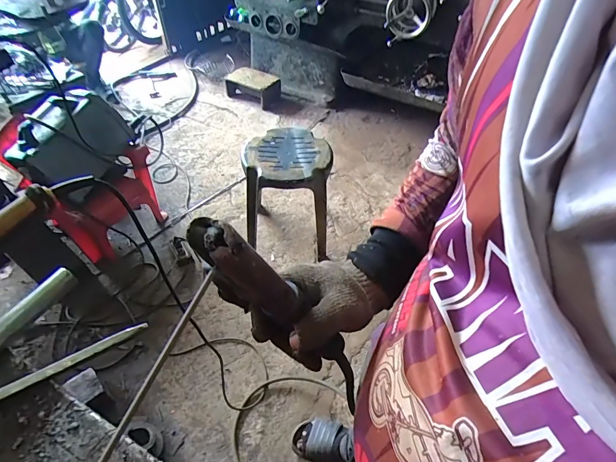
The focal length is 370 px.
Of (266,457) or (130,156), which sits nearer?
(266,457)

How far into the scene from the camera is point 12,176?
1.707m

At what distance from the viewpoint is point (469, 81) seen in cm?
25.0

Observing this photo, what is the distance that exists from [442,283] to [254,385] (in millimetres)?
1092

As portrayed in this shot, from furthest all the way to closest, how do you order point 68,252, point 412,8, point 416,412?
point 412,8 > point 68,252 > point 416,412

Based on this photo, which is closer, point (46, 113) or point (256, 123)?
point (46, 113)

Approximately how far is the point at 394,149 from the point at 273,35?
91.5 cm

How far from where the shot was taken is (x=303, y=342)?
31.2cm

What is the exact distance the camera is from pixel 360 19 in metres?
1.947

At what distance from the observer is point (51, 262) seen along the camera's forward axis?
1328 mm

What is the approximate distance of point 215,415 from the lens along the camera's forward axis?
114.9 cm

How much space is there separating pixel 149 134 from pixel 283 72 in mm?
878

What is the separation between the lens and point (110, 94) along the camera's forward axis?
2205mm

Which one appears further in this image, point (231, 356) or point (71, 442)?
point (231, 356)

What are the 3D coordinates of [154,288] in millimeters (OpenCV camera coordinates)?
(-587, 222, 1435)

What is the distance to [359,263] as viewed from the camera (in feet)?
1.257

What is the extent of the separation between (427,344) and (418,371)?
1.9cm

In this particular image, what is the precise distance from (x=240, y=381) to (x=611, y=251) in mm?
1226

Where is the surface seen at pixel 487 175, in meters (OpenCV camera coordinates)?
(0.100, -0.031, 0.209)

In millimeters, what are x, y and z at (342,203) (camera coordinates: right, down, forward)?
(167, -134, 1792)

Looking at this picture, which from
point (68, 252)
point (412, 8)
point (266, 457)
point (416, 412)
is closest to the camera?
point (416, 412)

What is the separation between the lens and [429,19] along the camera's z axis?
1.533m

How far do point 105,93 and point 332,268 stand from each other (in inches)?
94.13
